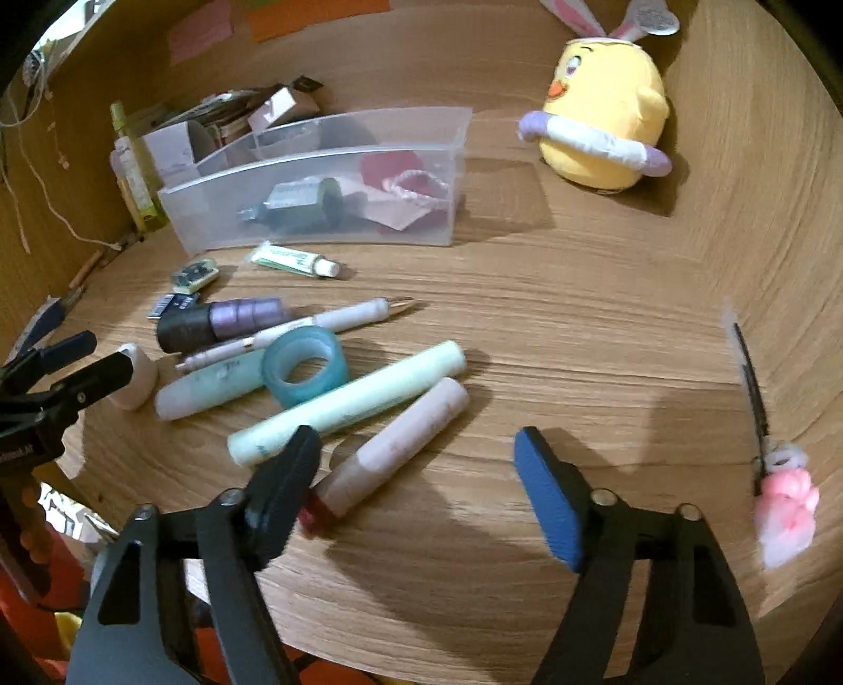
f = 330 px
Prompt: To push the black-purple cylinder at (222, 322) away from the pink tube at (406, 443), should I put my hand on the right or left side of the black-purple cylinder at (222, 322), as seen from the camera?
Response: right

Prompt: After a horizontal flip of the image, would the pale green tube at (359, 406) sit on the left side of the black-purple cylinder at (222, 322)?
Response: yes

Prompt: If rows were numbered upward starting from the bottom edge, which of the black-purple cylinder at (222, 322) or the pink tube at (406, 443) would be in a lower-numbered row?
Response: the pink tube

